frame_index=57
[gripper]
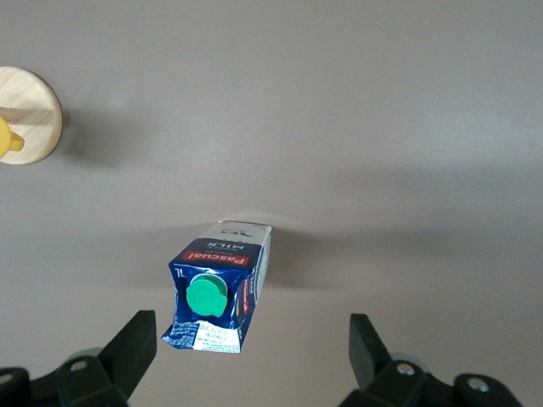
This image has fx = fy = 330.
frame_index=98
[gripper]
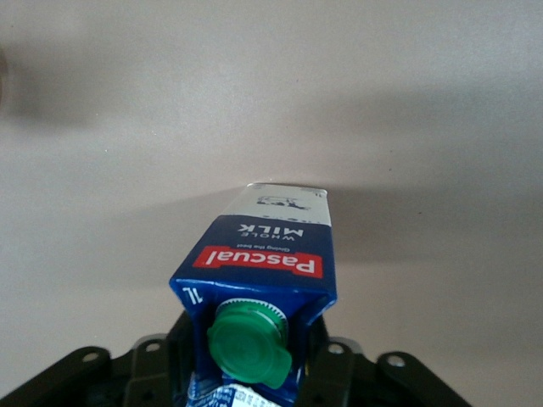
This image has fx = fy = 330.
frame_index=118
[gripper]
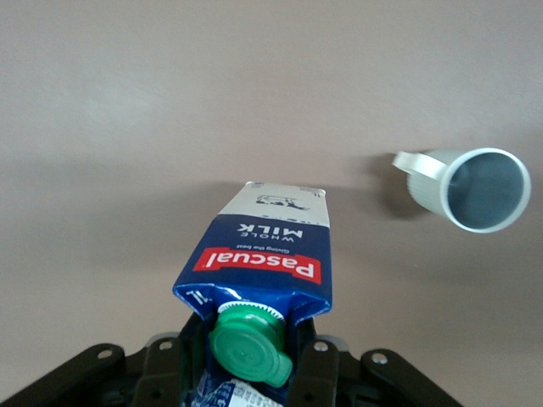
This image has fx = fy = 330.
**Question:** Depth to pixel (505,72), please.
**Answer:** About 37.8 cm.

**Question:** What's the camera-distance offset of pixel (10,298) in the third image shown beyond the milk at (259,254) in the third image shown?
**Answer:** About 29.2 cm.

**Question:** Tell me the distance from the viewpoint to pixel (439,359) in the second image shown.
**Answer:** About 35.3 cm.

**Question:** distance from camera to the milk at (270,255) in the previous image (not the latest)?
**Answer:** About 14.8 cm.

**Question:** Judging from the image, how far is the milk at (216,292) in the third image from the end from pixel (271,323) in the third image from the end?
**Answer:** About 24.0 cm.

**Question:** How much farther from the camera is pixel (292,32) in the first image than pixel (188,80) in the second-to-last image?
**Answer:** 12.5 cm.

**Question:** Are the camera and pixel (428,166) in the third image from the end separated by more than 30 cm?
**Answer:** Yep.

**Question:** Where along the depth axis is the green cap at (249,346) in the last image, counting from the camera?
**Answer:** About 12.9 cm.

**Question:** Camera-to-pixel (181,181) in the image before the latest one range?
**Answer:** About 32.0 cm.

